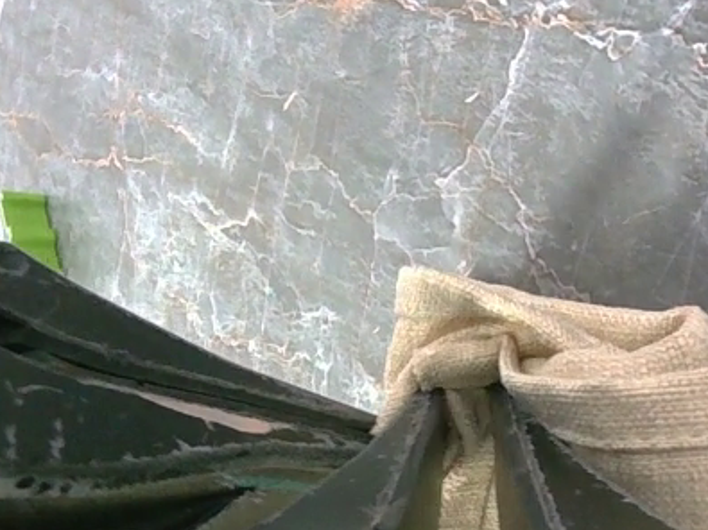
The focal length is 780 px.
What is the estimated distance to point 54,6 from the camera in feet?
1.233

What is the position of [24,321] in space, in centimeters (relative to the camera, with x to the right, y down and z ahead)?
(-3.7, 0.7, 9.6)

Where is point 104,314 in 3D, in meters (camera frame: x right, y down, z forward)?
(-0.033, 0.007, 0.110)

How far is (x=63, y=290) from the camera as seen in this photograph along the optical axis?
107 mm

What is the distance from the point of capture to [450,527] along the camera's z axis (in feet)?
0.458

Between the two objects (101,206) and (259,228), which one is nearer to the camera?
(259,228)

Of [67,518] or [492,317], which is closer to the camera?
[67,518]

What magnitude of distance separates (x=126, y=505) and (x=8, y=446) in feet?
0.100

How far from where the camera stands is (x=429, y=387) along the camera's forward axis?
0.455 ft

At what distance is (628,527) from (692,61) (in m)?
0.088

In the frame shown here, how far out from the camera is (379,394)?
0.191m

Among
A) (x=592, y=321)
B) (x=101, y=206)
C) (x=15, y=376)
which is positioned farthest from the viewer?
(x=101, y=206)

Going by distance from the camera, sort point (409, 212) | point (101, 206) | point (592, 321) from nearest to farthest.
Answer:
point (592, 321) → point (409, 212) → point (101, 206)

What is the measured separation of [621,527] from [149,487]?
0.055 metres

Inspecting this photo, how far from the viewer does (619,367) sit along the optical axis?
4.61 inches

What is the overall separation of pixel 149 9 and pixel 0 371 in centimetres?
24.1

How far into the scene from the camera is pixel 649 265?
134 mm

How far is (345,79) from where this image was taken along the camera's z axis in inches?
8.17

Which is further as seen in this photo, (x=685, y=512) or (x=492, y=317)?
(x=492, y=317)

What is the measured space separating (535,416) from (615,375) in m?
0.014

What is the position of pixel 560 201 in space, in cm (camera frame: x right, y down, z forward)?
(4.1, -1.3, 15.0)

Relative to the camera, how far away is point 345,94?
20.7cm
